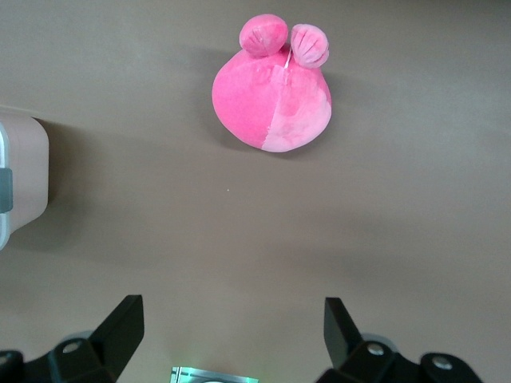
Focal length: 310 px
To bring the lid toward the pink toy, should the gripper drag it leftward in the image?
=> no
If I put my fingers on the left side of the pink toy, from the camera's view, are they between the pink toy and the lid?
=> yes
A scanner reads this picture one horizontal line at a time, beginning with the top line. Which of the pink toy or the lid does it reach first?
=> the pink toy
